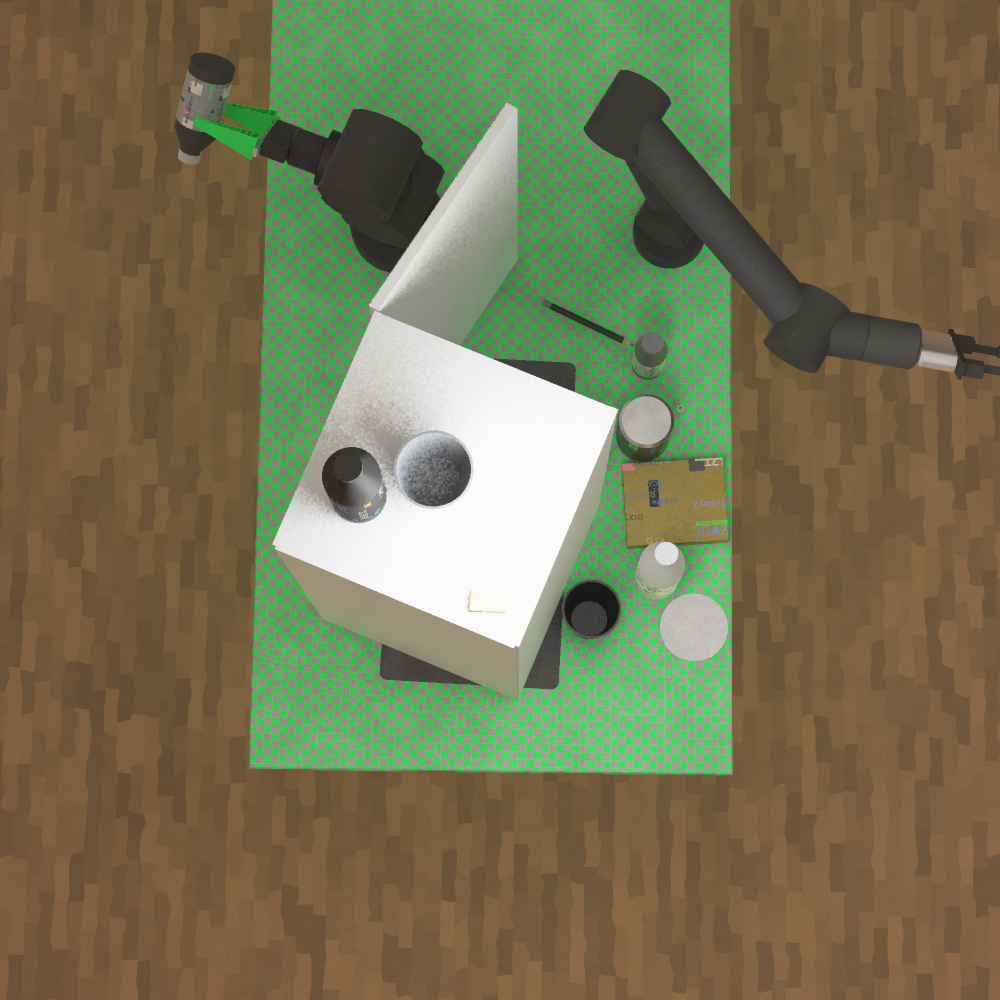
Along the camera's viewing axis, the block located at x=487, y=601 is 2.62 metres out.
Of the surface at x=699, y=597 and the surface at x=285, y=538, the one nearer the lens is the surface at x=285, y=538.
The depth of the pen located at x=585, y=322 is 3.34 metres.
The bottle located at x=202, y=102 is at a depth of 3.18 metres.
